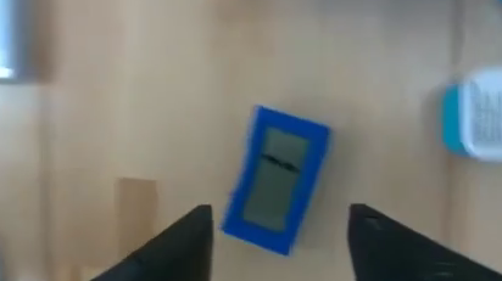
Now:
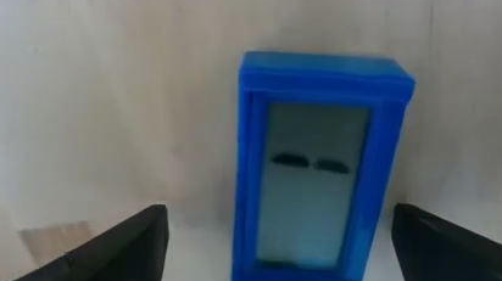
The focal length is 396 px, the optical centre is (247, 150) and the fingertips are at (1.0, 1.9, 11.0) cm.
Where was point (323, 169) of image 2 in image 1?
[285, 168]
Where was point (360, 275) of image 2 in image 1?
[292, 238]
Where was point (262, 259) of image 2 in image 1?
[245, 219]
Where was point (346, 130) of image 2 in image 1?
[298, 149]
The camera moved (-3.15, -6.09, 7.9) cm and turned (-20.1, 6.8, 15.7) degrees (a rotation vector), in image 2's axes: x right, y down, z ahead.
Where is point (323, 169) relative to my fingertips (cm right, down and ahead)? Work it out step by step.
In image 1: (285, 168)
Lens distortion: small
Without the rotation = (285, 168) rotated by (20.1, -6.8, -15.7) degrees = (223, 22)
Parallax in y = 22 - 169 = -147 px
Pixels from centre = 22 - 150 = -128 px
Depth = (focal length × move down - pixels from centre × move ahead) / parallax = (396 × (-6.09) - (-128) × 7.9) / (-147) = (-2411.64 - (-1011.2)) / (-147) = -1400.44 / (-147) = 9.5 cm
Right of the camera = (x - centre x) × depth / focal length = (323 - 247) × 9.5 / 396 = 1.8 cm
Down from the camera = (y - centre y) × depth / focal length = (169 - 150) × 9.5 / 396 = 0.5 cm
Offset = (right, down, depth) - fingertips = (1.8, 0.5, 9.5) - (1.0, 1.9, 11.0) = (0.8, -1.4, -1.5) cm
Between the fingers? no
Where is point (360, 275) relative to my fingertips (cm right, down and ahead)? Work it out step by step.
In image 1: (292, 238)
Lens distortion: small
Without the rotation = (292, 238) rotated by (20.1, -6.8, -15.7) degrees = (247, 90)
Parallax in y = 90 - 275 = -185 px
Pixels from centre = 90 - 150 = -60 px
Depth = (focal length × move down - pixels from centre × move ahead) / parallax = (396 × (-6.09) - (-60) × 7.9) / (-185) = (-2411.64 - (-474)) / (-185) = -1937.64 / (-185) = 10.5 cm
Right of the camera = (x - centre x) × depth / focal length = (360 - 247) × 10.5 / 396 = 3.0 cm
Down from the camera = (y - centre y) × depth / focal length = (275 - 150) × 10.5 / 396 = 3.3 cm
Offset = (right, down, depth) - fingertips = (3.0, 3.3, 10.5) - (1.0, 1.9, 11.0) = (2.0, 1.4, -0.5) cm
Between the fingers? maybe
